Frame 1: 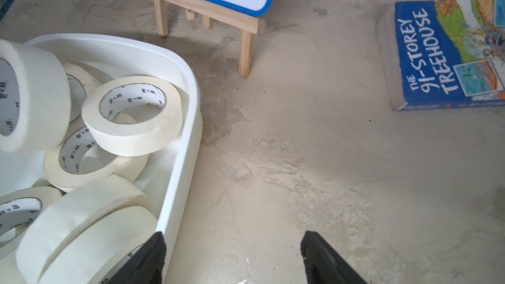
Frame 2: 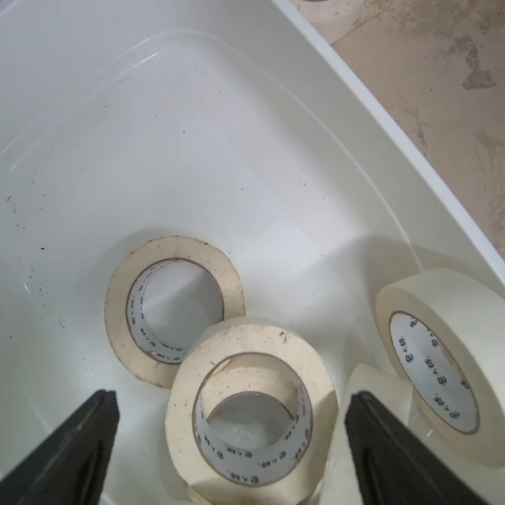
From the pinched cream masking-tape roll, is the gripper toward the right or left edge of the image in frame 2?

left

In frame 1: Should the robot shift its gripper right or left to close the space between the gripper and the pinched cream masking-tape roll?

left

